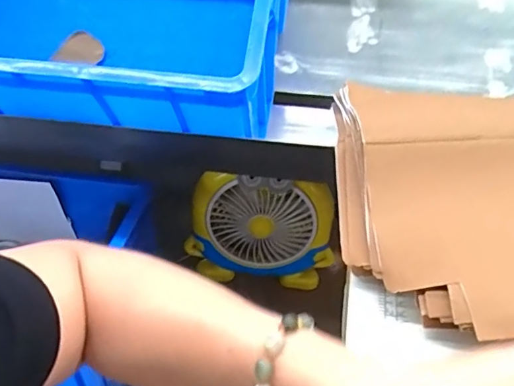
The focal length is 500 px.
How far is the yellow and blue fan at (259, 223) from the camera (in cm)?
86.2
